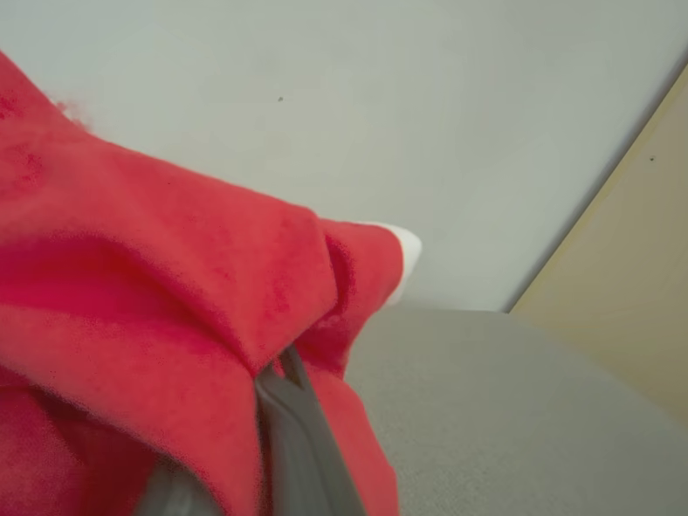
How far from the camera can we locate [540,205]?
77.9 centimetres

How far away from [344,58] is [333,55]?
0.014m

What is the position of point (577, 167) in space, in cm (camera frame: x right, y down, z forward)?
(36.5, -14.1, 77.1)

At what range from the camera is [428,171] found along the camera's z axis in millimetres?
612

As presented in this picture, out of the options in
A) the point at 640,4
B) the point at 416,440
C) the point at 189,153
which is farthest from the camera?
the point at 640,4

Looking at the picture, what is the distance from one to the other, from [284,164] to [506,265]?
493mm

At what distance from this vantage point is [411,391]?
1.167 ft

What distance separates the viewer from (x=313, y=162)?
20.45 inches

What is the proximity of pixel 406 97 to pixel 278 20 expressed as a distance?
0.580ft

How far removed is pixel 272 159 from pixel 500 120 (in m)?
0.322

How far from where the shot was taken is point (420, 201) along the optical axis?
0.633 metres

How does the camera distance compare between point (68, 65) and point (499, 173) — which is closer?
point (68, 65)

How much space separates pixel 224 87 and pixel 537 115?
0.444 m

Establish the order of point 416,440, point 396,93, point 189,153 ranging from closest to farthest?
point 416,440, point 189,153, point 396,93

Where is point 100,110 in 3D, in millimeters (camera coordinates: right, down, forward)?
(-224, -139, 381)

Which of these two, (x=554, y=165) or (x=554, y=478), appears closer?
(x=554, y=478)

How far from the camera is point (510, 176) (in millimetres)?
699

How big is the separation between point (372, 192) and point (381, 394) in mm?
312

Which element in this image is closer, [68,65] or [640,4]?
[68,65]

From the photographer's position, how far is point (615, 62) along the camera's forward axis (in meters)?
0.684

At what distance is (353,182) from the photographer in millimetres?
561

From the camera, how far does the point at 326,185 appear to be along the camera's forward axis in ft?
1.787

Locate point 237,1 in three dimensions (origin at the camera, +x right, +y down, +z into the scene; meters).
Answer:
(-0.097, -0.231, 0.401)
